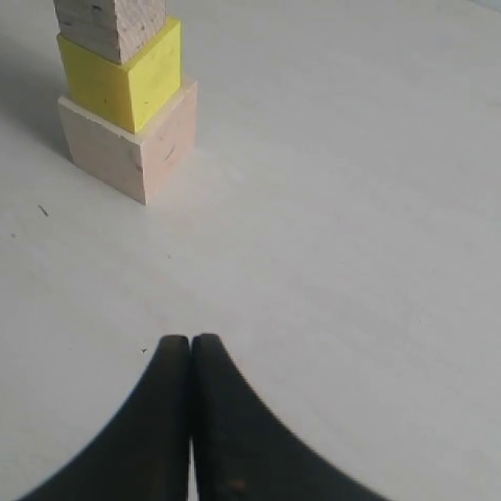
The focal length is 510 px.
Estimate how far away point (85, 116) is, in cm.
38.7
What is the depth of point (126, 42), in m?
0.319
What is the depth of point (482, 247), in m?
0.425
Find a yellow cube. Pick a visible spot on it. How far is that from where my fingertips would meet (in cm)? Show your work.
Where the fingertips would meet: at (191, 375), depth ≈ 12.0 cm
Yellow cube: at (126, 93), depth ≈ 34.4 cm
Forward = object depth - fingertip depth = 34.4 - 12.0 = 22.4 cm
Right of the fingertips ≈ -4.0 cm
Down from the fingertips ≈ -12.5 cm
Straight-line distance = √(forward² + right² + down²) = √(22.4² + (-4.0)² + (-12.5)²) = 26.0 cm
